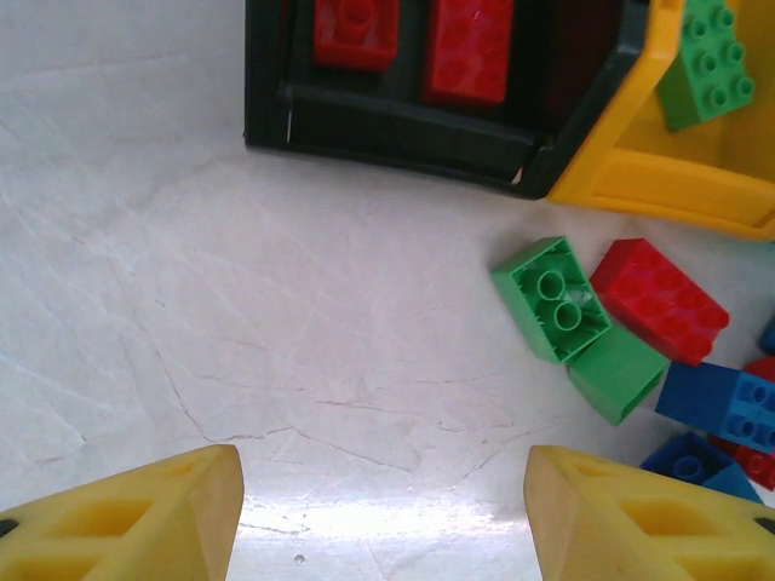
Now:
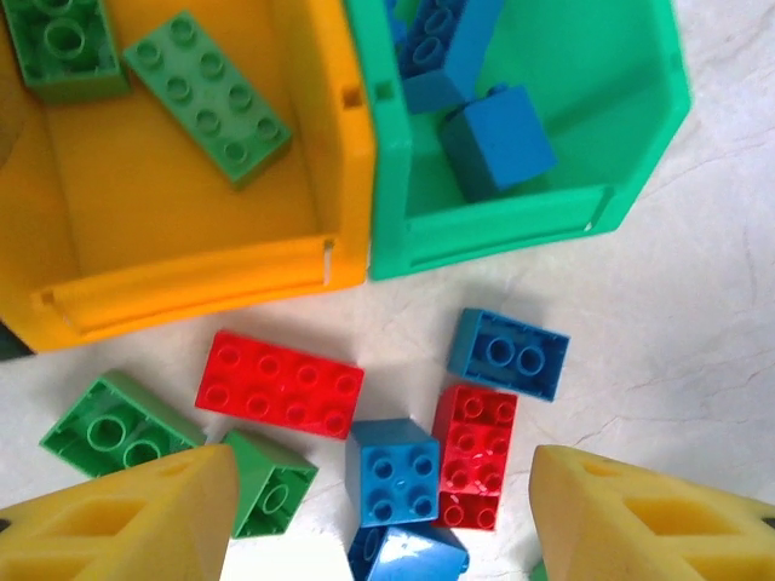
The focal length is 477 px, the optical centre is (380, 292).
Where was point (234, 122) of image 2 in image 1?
[725, 74]
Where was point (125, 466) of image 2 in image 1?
[555, 321]
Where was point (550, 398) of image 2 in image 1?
out of view
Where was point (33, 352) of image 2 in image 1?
[551, 196]
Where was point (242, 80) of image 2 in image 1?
[742, 42]
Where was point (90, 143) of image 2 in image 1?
hidden
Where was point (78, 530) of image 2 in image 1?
on the gripper
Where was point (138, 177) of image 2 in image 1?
hidden
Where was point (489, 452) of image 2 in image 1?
out of view
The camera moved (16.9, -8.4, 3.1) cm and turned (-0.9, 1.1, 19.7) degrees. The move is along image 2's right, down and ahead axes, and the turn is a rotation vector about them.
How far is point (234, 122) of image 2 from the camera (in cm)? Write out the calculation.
Match in image 1: (725, 74)
Lens distortion: small
With the camera's turn undone = (725, 74) rotated by (0.9, -1.1, -19.7) degrees = (620, -34)
Disparity in x = 620 - 234 = 386 px
Pixels from centre = 620 - 380 = 240 px
Depth = (focal length * move right - pixels from centre * move ahead) / disparity = (477 * 16.9 - 240 * 3.1) / 386 = (8061.3 - 744) / 386 = 7317.3 / 386 = 19.0 cm
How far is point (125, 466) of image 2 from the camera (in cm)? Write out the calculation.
Match in image 1: (555, 321)
Lens distortion: small
With the camera's turn undone = (555, 321) rotated by (0.9, -1.1, -19.7) degrees = (543, 255)
Disparity in x = 543 - 125 = 418 px
Pixels from centre = 543 - 380 = 163 px
Depth = (focal length * move right - pixels from centre * move ahead) / disparity = (477 * 16.9 - 163 * 3.1) / 418 = (8061.3 - 505.3) / 418 = 7556 / 418 = 18.1 cm
